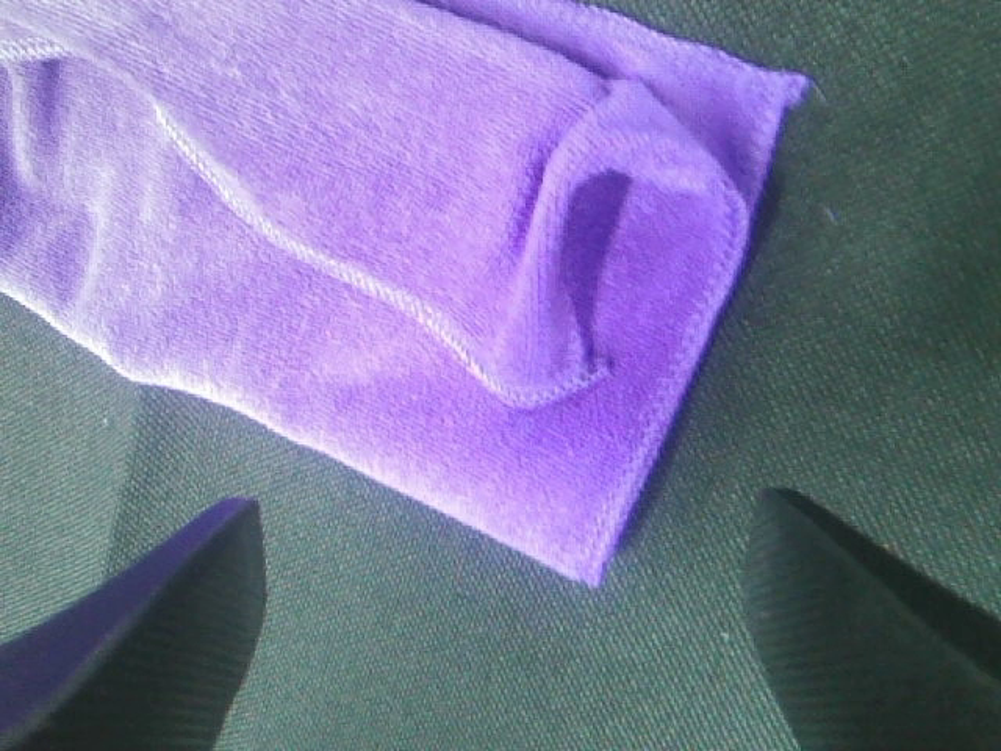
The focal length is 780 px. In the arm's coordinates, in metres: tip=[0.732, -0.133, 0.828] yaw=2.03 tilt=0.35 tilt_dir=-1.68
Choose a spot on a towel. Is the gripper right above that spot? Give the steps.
Towel: at (429, 235)
Where the gripper would land: (591, 412)
Offset right in the picture ≈ -0.044 m
Offset up in the picture ≈ 0.045 m
Picture right, in the arm's axes = (cos(yaw), sin(yaw)) = (cos(2.03), sin(2.03)) = (-0.443, 0.896)
Picture up, in the arm's axes = (-sin(yaw), cos(yaw)) = (-0.896, -0.443)
Move = offset right * picture right + offset up * picture up = -0.044 * (-0.443, 0.896) + 0.045 * (-0.896, -0.443) = (-0.021, -0.059) m
New position = tip + move = (0.732, -0.133) + (-0.021, -0.059) = (0.711, -0.192) m
Distance to move = sqrt((-0.021)^2 + (-0.059)^2) = 0.063 m
Lined up (within 0.02 m)? 0.063 >= 0.02, so no
